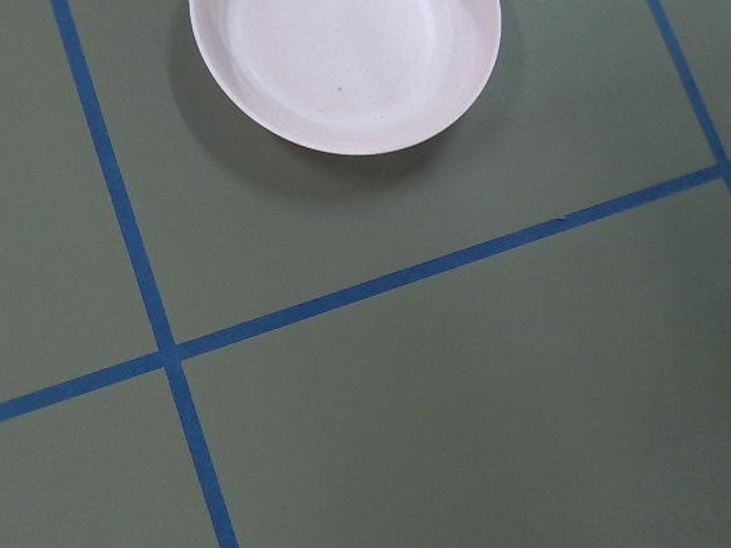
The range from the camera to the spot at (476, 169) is 0.436 meters.
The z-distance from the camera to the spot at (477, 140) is 0.440 meters.
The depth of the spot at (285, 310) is 0.399 meters.
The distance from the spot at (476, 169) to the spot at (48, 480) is 0.324 meters.
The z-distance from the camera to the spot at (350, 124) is 0.422 meters.
